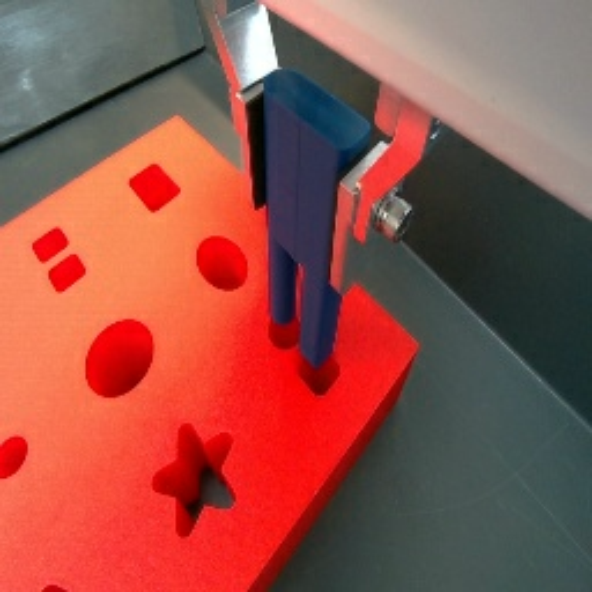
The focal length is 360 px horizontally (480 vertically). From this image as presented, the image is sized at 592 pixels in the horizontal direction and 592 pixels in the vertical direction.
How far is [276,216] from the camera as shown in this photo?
0.15 meters

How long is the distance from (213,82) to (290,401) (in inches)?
12.76

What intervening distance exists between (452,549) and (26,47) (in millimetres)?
482

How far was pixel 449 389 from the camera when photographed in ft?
0.77

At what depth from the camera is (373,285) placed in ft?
0.89

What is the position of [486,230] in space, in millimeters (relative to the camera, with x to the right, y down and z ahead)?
(132, -33, 240)

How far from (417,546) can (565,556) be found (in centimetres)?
7.8

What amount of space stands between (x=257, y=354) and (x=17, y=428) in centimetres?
11.9

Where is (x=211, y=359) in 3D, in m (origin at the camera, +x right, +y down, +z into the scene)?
(-0.041, 0.025, 0.189)

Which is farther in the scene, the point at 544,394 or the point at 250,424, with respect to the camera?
the point at 544,394

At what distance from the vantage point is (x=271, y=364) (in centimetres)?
18.7

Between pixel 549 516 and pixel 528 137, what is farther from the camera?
pixel 549 516

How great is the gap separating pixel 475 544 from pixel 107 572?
18.2 centimetres

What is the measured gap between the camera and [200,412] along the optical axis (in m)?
0.18

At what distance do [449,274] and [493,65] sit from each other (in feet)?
0.73

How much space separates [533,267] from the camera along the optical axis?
224 millimetres

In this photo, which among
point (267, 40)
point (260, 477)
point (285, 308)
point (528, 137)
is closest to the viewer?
point (528, 137)

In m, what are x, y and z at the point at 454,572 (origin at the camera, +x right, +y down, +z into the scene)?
(0.087, 0.109, 0.188)

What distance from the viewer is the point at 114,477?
6.37 inches

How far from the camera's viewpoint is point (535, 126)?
6.1cm

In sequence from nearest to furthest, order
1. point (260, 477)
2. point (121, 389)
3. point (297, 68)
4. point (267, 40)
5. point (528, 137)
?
point (528, 137) → point (267, 40) → point (260, 477) → point (121, 389) → point (297, 68)

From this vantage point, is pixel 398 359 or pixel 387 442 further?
pixel 387 442

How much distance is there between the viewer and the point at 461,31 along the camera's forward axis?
6.4cm
